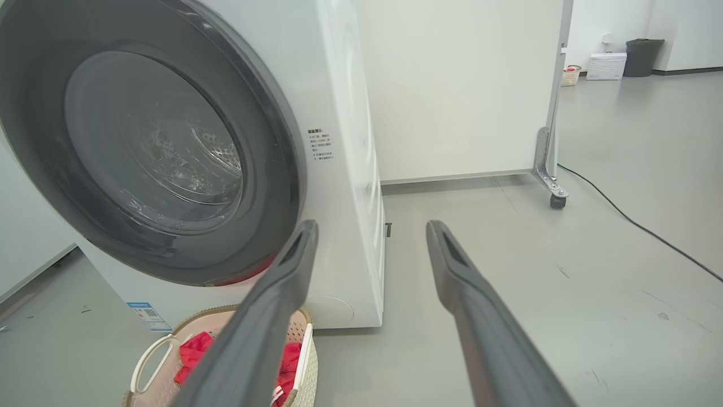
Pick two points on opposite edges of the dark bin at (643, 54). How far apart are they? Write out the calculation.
True size ≈ 27.9 cm
Endpoints: (642, 76), (645, 38)
Apparent size = √((645 − 642)² + (76 − 38)²) = 38 px
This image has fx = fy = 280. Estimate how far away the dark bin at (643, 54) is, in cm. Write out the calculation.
Distance from the camera = focal length × true size ÷ apparent size = 280 × 27.9 ÷ 38 = 205.6 cm
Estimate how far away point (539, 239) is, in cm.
79.5
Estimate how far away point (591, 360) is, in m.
0.495
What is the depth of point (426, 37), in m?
0.783
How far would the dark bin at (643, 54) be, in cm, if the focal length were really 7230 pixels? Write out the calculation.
Distance from the camera = focal length × true size ÷ apparent size = 7230 × 27.9 ÷ 38 = 5308.3 cm
